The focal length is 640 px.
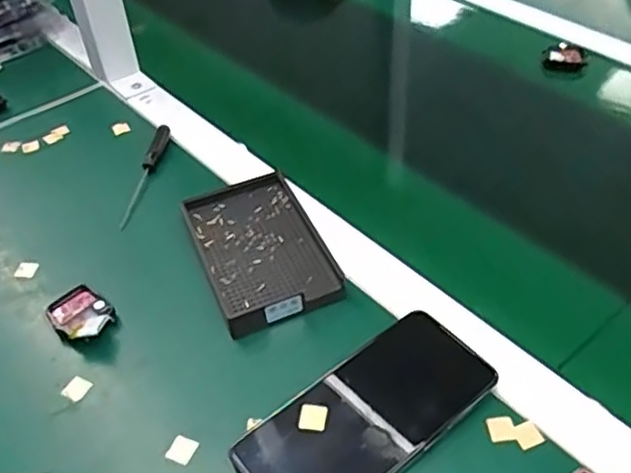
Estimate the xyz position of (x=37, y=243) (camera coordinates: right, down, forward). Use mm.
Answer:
(-230, 6, 543)

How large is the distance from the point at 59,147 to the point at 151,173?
0.12m

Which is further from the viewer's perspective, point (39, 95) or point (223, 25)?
point (223, 25)

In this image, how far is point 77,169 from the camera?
61.0 cm

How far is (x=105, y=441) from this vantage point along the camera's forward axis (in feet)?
1.36

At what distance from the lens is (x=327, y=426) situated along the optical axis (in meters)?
0.40

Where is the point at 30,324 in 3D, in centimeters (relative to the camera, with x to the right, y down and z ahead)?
(-20.9, 6.5, 48.2)

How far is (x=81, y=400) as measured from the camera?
0.43 metres

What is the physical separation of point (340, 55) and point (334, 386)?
4.671 feet

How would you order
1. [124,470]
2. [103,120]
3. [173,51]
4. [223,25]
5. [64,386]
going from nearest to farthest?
[124,470] → [64,386] → [103,120] → [173,51] → [223,25]

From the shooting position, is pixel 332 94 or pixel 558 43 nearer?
pixel 558 43

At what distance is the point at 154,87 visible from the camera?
704 millimetres

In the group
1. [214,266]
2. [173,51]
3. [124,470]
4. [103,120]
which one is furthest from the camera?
[173,51]

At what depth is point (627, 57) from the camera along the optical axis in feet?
2.38

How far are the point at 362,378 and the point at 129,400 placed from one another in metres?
0.16

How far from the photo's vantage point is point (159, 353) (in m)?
0.47

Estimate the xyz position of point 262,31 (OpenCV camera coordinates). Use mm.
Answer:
(-137, -535, 1686)

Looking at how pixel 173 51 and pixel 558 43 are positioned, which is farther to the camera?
pixel 173 51

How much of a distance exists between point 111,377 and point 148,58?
19.16 inches

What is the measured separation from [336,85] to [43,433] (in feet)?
4.81

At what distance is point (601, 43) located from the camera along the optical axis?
0.72 metres

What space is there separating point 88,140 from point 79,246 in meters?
0.15

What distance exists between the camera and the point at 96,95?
27.94 inches
